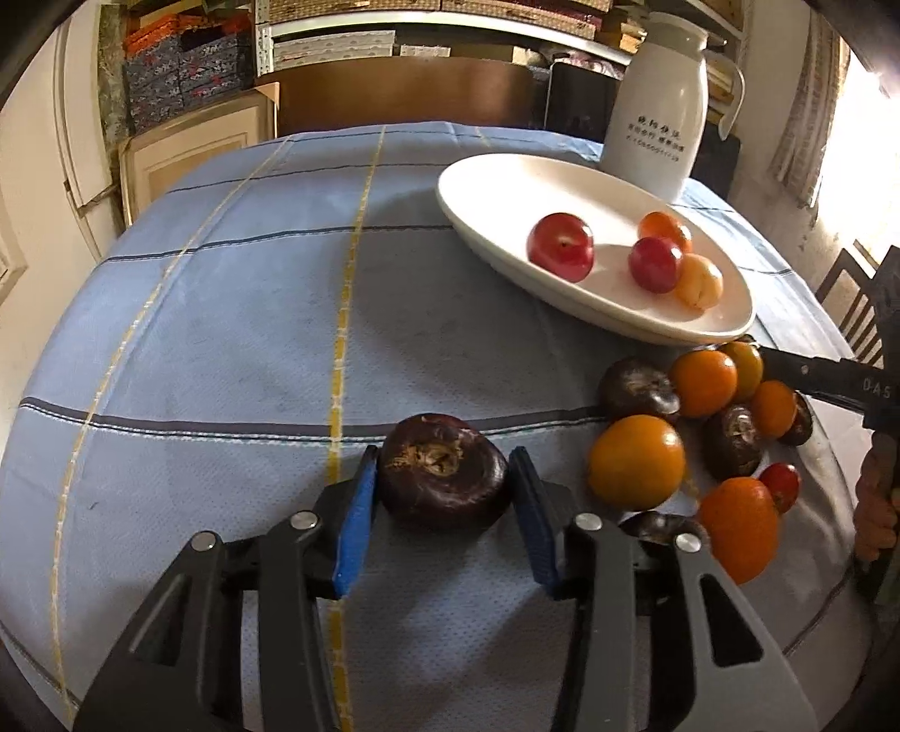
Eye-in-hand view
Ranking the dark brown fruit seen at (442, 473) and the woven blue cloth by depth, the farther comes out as the woven blue cloth.
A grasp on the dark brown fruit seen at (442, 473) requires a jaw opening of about 0.041 m.
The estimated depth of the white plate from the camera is 0.258 m.
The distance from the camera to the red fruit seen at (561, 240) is 0.167 m.
